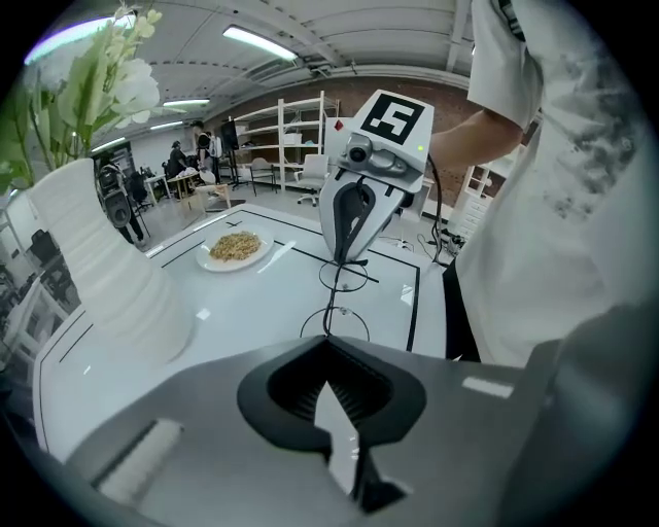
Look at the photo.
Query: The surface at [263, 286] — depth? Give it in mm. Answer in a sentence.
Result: From the lens, the surface at [263, 286] is about 227 mm away.
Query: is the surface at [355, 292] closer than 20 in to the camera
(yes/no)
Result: Yes.
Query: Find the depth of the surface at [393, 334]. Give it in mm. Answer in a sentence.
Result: The range from the camera to the surface at [393, 334] is 180 mm.
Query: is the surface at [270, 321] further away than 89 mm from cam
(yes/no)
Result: Yes.
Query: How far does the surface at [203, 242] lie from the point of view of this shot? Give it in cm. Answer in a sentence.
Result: The range from the camera to the surface at [203, 242] is 30.8 cm.
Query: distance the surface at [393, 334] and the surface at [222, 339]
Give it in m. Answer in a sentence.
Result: In the real scene, the surface at [393, 334] and the surface at [222, 339] are separated by 0.215 m, point to point.
